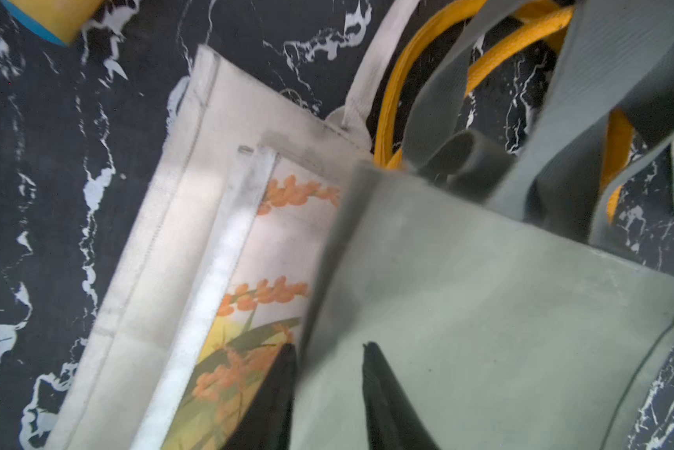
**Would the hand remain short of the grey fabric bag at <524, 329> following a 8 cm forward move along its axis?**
no

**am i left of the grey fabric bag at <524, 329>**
yes

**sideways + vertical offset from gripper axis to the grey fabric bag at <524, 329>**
10.5 cm to the right, 3.2 cm down

